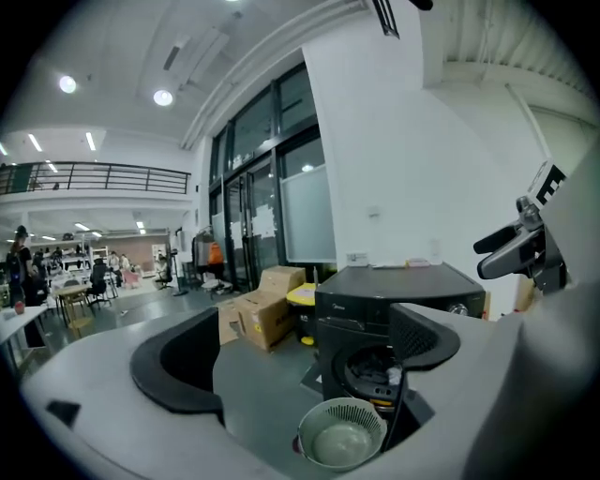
Operator: The spot at pixel (x=354, y=288) or the spot at pixel (x=221, y=231): which one is nearer the camera?
(a) the spot at pixel (x=354, y=288)
(b) the spot at pixel (x=221, y=231)
Robot: (a)
Operator: distance the spot at pixel (x=307, y=304) and the spot at pixel (x=262, y=307)
(a) 40 centimetres
(b) 163 centimetres
(c) 329 centimetres
(d) 81 centimetres
Robot: (a)
Operator: Quick one: depth of the spot at pixel (x=307, y=304)?
(a) 199 centimetres
(b) 356 centimetres
(c) 62 centimetres
(d) 111 centimetres
Robot: (d)
Operator: distance from camera to the spot at pixel (x=262, y=307)?
(a) 51 centimetres
(b) 77 centimetres
(c) 115 centimetres
Robot: (c)
Operator: Along the viewing direction, how far away is the spot at pixel (x=234, y=130)?
(a) 289 centimetres
(b) 191 centimetres
Robot: (a)
Operator: What's the camera depth reading for the spot at pixel (x=402, y=132)?
(a) 31 centimetres
(b) 53 centimetres
(c) 90 centimetres
(d) 18 centimetres
Robot: (c)
Operator: What's the depth to the spot at pixel (x=219, y=203)?
(a) 696 centimetres
(b) 318 centimetres
Robot: (b)
